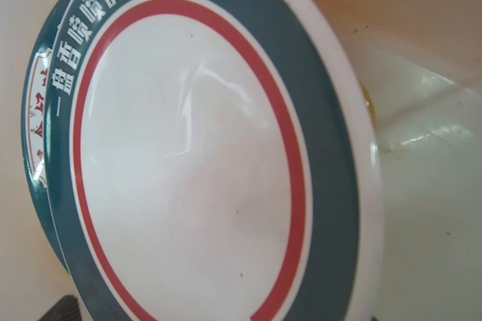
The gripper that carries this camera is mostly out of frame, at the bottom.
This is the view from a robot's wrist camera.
- planar fingertip move to the plate at (213, 167) (cm; use signs: + is right and up): (0.5, 2.7)
- forward fingertip travel left to the plate at (213, 167) (cm): 3.7
